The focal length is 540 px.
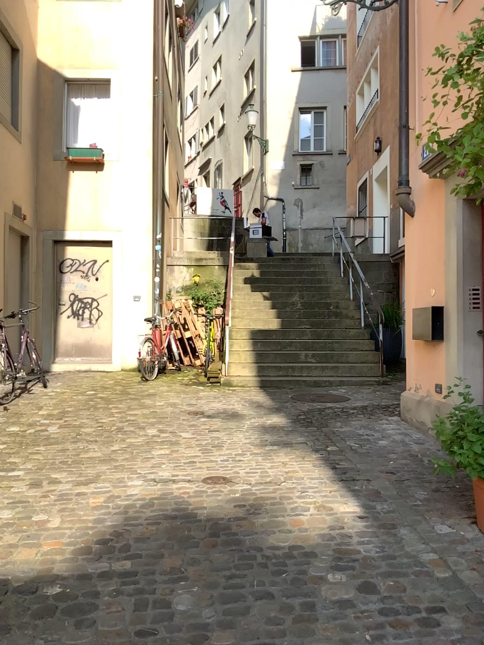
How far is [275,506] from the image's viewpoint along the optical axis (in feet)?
10.3

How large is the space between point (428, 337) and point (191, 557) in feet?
9.73

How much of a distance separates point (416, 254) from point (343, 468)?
2.15 meters

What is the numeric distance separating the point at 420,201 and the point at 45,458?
3.74 metres

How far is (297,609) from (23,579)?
4.06 ft

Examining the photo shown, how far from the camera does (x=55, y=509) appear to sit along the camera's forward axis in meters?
3.15

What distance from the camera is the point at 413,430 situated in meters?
4.66

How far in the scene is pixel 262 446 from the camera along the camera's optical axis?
14.2ft

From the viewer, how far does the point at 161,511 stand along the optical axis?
10.2 ft

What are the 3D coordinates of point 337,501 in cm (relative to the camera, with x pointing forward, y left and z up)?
(319, -56, -107)

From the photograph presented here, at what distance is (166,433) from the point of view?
475 cm

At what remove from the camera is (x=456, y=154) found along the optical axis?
9.25 feet

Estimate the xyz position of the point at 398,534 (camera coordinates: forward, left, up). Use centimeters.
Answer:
(276, -80, -110)

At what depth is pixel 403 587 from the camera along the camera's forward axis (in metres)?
2.28

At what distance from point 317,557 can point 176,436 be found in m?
2.32

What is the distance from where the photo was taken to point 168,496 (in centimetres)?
333

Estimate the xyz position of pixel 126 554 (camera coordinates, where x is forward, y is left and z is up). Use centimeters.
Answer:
(260, 57, -113)
